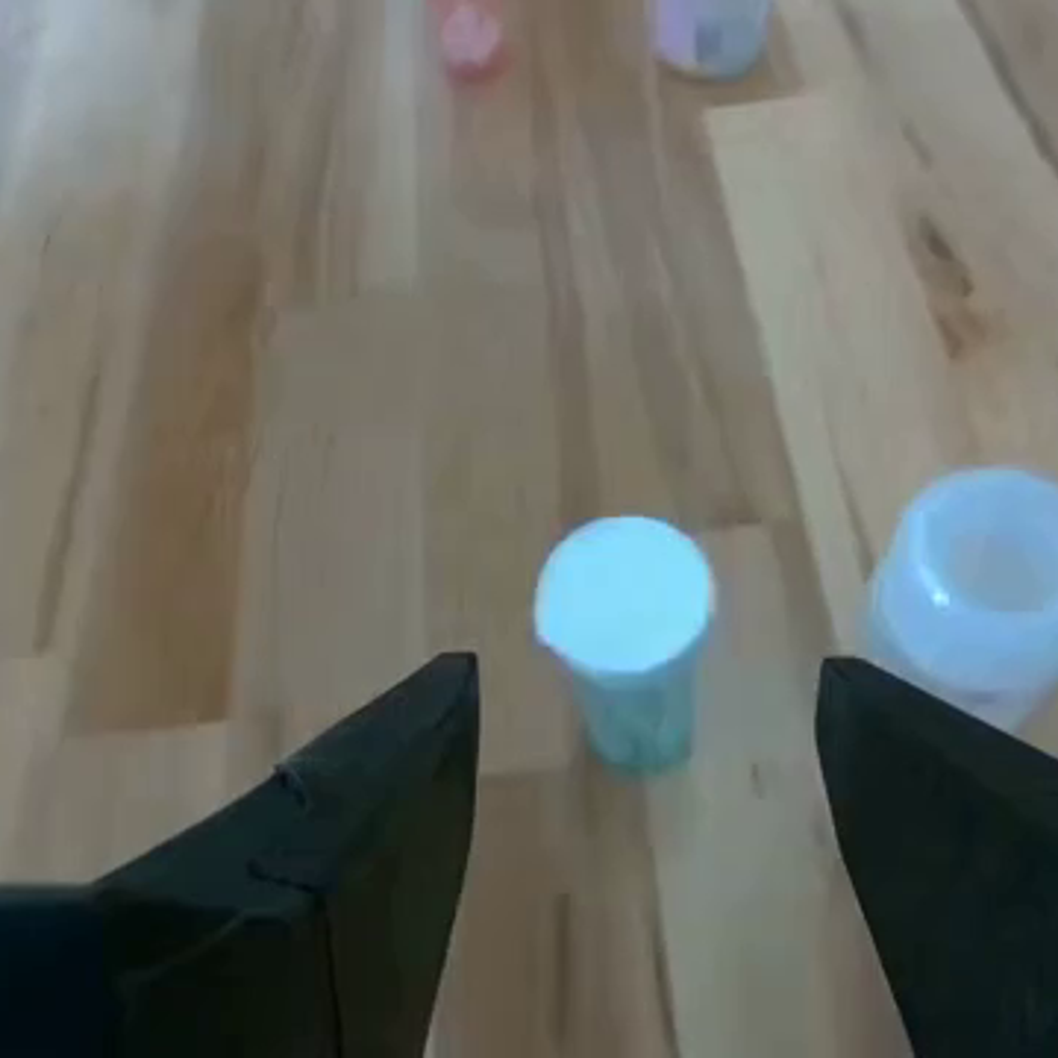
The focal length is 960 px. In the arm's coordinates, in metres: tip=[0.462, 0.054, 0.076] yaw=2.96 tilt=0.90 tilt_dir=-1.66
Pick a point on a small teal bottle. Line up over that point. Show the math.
Small teal bottle: at (624, 639)
Going straight down, the gripper lands at: (687, 866)
Gap right in the picture ≈ -0.007 m
Gap up in the picture ≈ 0.020 m
Picture right, in the arm's axes = (cos(yaw), sin(yaw)) = (cos(2.96), sin(2.96)) = (-0.984, 0.181)
Picture up, in the arm's axes = (-sin(yaw), cos(yaw)) = (-0.181, -0.984)
Move = gap right × picture right + gap up × picture up = -0.007 × (-0.984, 0.181) + 0.020 × (-0.181, -0.984) = (0.003, -0.021) m
Target = tip + move = (0.462, 0.054) + (0.003, -0.021) = (0.465, 0.033) m
Distance to move = √(0.003² + (-0.021)²) = 0.021 m
Lined up already (within 0.02 m)? 0.021 ≥ 0.02, so no
